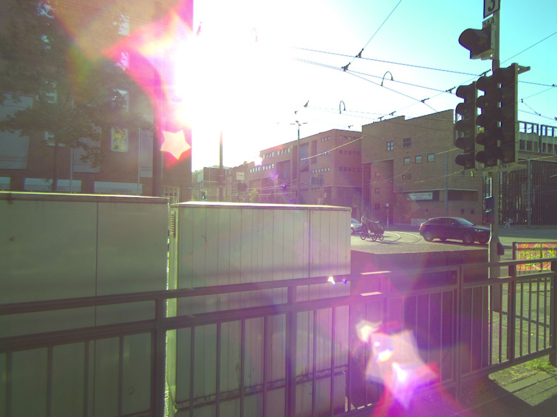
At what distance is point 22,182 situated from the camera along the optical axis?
2360cm

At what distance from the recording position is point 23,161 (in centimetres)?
1992

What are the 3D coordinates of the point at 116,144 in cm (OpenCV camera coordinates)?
(-1184, -450, 2638)

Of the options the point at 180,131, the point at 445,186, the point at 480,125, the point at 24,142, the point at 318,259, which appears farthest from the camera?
the point at 445,186

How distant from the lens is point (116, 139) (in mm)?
26354

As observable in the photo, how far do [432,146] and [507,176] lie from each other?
15.4 m

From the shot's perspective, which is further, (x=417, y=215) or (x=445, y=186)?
(x=417, y=215)

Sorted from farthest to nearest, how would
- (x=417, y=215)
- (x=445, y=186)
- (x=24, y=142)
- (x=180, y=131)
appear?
(x=417, y=215) → (x=445, y=186) → (x=180, y=131) → (x=24, y=142)

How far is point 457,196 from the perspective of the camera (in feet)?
214

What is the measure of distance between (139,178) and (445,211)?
46.5 meters

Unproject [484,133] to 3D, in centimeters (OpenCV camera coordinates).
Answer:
(304, -107, 498)

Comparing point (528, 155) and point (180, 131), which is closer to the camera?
point (180, 131)

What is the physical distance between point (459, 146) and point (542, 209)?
249 ft

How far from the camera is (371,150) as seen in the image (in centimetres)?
7444

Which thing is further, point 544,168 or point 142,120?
point 544,168

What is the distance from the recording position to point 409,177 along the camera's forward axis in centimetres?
6685

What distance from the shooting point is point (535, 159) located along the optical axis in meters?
69.8

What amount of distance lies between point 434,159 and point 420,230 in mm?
45691

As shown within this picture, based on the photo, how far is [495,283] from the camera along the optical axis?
7554mm

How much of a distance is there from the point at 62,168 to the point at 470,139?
2631 centimetres

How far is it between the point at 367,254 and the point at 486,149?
851 centimetres

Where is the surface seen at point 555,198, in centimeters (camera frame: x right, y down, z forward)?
(5619, -189, 6730)

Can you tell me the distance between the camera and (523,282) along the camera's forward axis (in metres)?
7.67
